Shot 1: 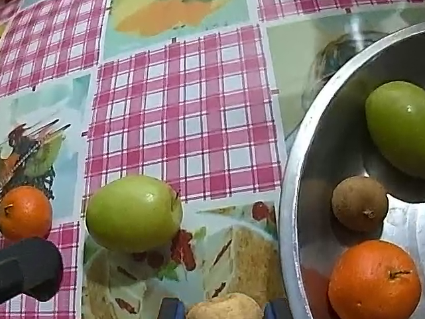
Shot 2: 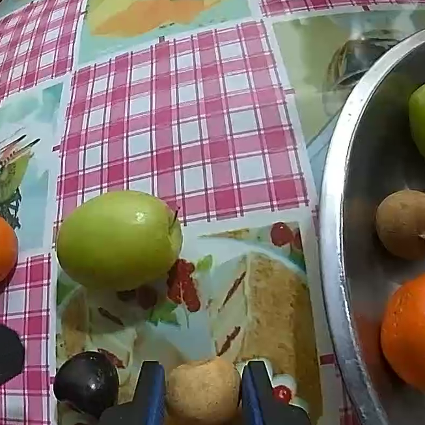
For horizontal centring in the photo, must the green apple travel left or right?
Right.
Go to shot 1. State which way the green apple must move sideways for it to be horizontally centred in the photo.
Right.
